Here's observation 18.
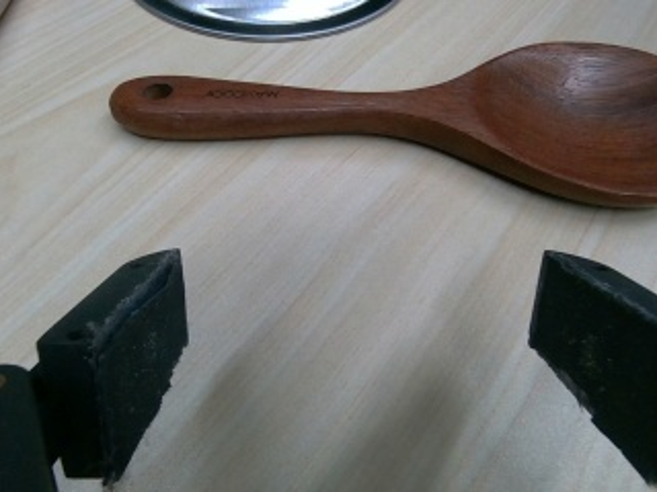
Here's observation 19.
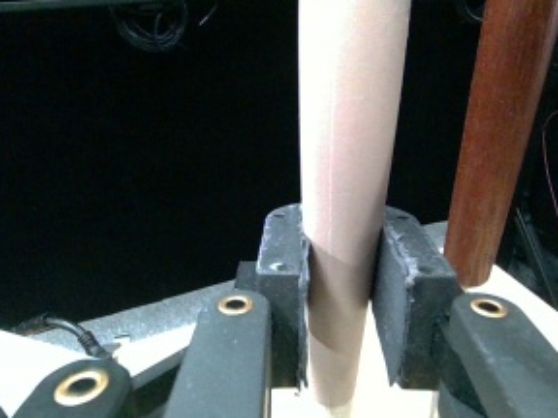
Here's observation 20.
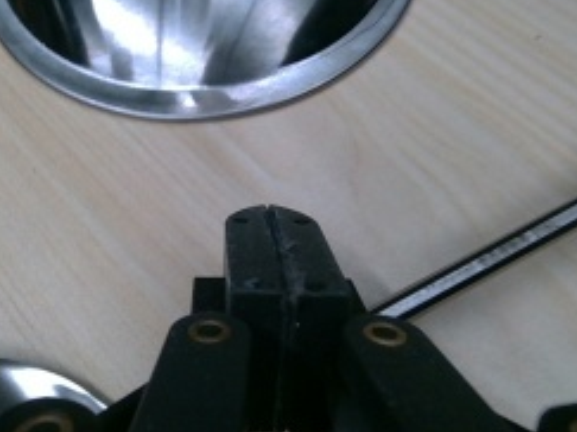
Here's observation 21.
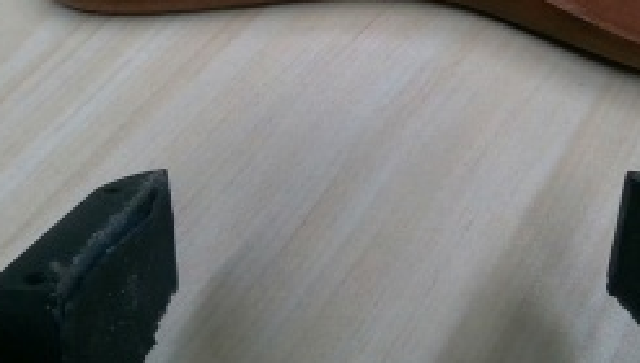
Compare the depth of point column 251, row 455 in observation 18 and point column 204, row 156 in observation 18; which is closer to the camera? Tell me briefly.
point column 251, row 455 in observation 18
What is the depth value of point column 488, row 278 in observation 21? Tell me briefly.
It's roughly 0.116 m from the lens.
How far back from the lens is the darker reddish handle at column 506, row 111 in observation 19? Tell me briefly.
Close to 0.115 m.
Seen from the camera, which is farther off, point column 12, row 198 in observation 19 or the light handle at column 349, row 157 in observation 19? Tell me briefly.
Point column 12, row 198 in observation 19, it's more distant.
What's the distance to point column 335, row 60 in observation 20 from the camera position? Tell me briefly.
0.153 m.
